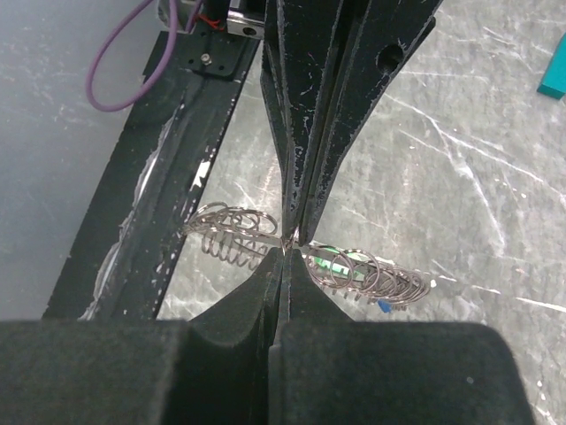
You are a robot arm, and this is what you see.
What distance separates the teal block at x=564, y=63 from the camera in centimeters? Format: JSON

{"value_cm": 39}

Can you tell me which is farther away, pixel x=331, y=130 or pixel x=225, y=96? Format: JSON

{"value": "pixel x=225, y=96"}

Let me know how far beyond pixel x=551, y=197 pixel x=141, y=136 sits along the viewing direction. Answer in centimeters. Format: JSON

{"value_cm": 8}

